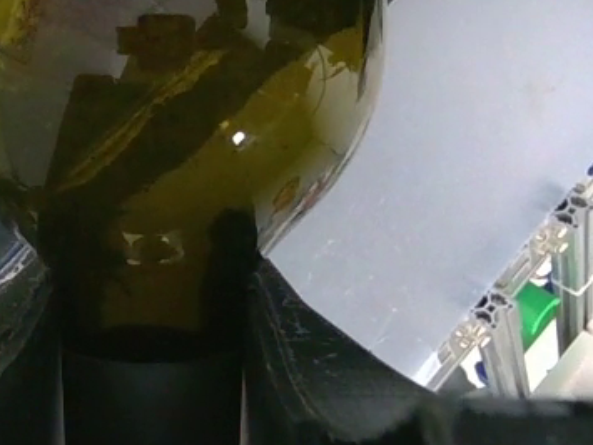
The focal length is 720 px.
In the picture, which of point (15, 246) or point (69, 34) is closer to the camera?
point (69, 34)

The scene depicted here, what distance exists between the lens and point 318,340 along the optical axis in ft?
0.311

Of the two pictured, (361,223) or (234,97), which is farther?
(361,223)

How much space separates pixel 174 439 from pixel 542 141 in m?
0.537

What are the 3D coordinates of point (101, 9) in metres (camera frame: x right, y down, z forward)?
(-0.023, -0.025, 0.082)

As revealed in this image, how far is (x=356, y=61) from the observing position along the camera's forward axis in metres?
0.103

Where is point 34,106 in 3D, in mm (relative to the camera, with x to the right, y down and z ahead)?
(-33, -14, 86)

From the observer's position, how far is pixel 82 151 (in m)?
0.088

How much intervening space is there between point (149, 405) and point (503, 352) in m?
0.689

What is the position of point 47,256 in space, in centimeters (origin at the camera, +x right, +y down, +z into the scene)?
(-3.6, 0.5, 10.2)

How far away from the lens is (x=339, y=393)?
76 millimetres

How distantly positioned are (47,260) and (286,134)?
0.039m

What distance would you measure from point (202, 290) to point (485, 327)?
62.0cm

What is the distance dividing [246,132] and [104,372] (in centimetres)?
4.0

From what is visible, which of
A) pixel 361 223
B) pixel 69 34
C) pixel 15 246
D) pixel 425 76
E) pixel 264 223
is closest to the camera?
pixel 69 34

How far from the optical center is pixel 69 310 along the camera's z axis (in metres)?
0.107

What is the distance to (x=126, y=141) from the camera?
0.289ft

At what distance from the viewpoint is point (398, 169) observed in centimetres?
45.0

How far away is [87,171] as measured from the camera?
90 millimetres

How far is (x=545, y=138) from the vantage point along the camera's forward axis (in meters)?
0.593

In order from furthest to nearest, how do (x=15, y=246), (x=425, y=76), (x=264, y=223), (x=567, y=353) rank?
1. (x=567, y=353)
2. (x=425, y=76)
3. (x=15, y=246)
4. (x=264, y=223)

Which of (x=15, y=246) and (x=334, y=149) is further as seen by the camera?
(x=15, y=246)

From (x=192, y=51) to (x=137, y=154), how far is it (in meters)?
0.015
